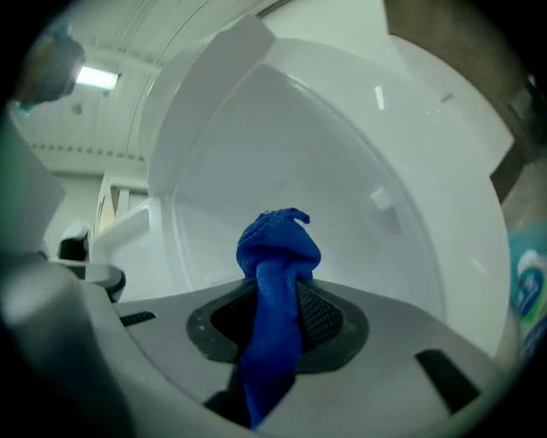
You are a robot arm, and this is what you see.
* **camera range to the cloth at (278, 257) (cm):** 10
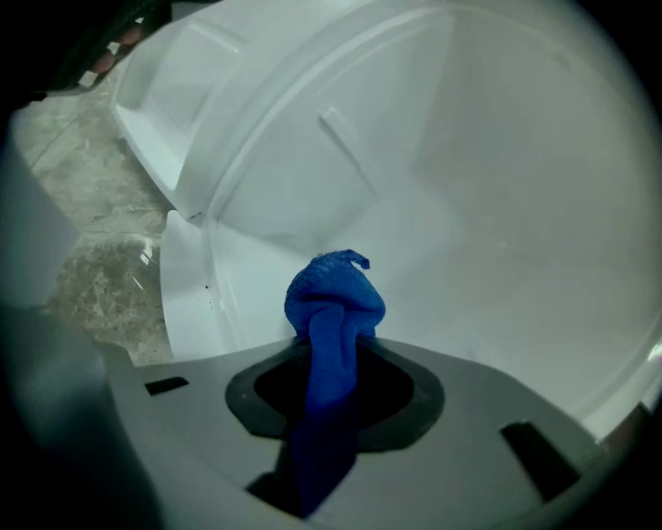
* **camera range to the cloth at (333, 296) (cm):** 10
